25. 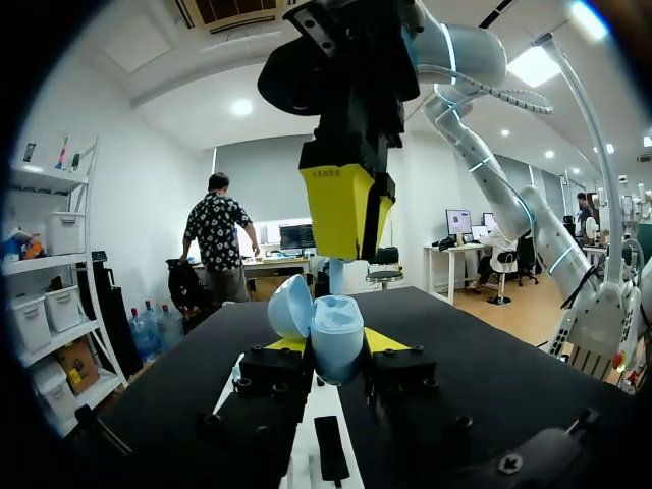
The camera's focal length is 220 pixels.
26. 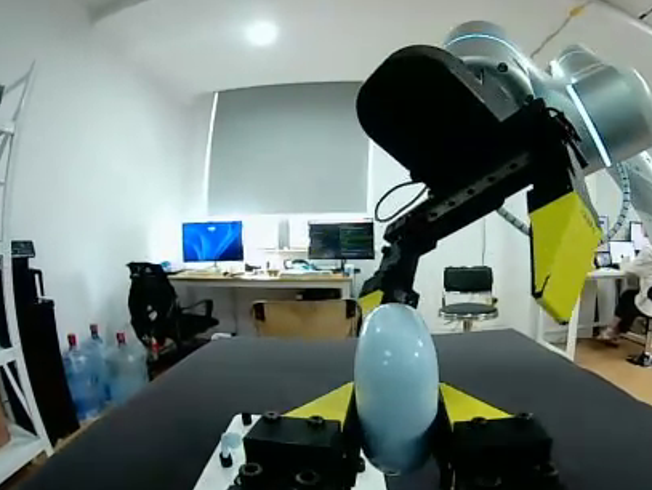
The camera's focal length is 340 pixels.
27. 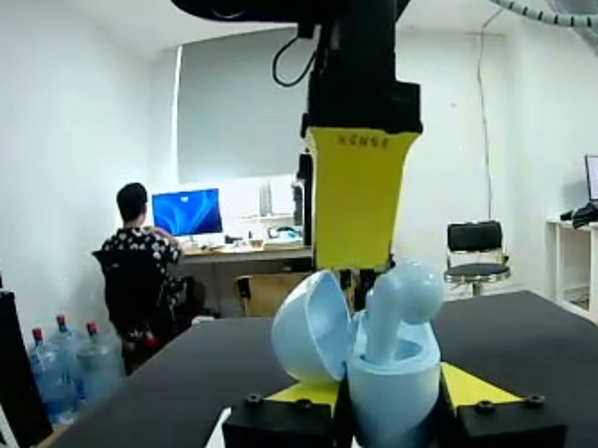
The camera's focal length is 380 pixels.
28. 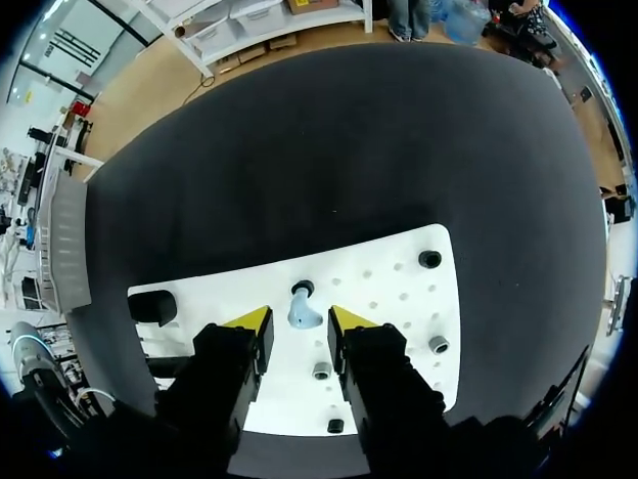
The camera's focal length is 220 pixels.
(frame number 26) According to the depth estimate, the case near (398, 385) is 9cm from the camera.
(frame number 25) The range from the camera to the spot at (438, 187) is 284cm.
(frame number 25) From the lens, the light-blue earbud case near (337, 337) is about 9cm away.
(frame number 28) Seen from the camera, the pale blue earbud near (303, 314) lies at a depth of 10cm.
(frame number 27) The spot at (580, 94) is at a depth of 236cm.
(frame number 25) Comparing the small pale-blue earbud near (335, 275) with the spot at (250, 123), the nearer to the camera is the small pale-blue earbud near (335, 275).
